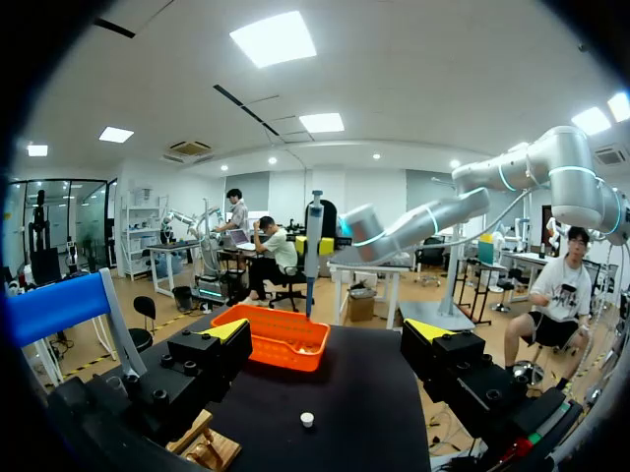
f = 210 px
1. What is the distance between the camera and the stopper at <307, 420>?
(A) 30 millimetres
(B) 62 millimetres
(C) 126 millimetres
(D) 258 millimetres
D
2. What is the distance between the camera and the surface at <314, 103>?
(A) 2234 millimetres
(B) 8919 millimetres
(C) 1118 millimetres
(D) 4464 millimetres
A
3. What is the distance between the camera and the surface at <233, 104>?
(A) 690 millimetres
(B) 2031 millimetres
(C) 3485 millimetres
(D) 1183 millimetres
B
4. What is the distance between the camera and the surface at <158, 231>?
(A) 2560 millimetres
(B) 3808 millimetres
B
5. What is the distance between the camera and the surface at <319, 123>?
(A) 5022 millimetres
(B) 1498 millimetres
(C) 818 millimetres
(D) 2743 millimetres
D
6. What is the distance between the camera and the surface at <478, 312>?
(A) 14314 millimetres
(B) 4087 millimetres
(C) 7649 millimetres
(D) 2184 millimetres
D
